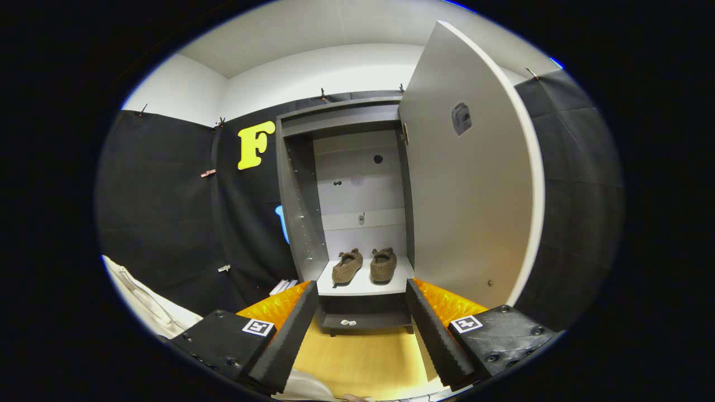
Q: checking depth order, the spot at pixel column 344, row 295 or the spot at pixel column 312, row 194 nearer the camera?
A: Pretty sure it's the spot at pixel column 344, row 295.
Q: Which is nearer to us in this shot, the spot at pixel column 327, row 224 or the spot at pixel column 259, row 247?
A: Closer: the spot at pixel column 327, row 224
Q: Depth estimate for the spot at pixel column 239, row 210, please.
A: Its depth is about 93.2 cm.
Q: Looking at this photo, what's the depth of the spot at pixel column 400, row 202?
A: It's roughly 72.8 cm from the lens.
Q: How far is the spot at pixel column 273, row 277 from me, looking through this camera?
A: 99.2 cm from the camera.
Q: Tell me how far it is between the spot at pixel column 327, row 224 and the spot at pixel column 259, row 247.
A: Around 53.4 cm, point to point.
